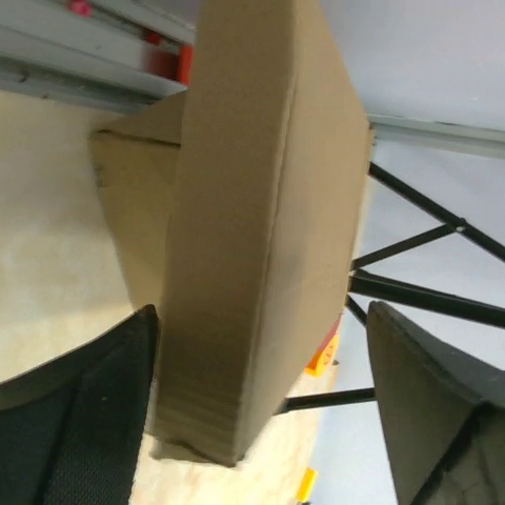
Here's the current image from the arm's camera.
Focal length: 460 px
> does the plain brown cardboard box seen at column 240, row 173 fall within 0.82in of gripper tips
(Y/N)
N
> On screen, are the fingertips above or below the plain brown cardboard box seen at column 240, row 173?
below
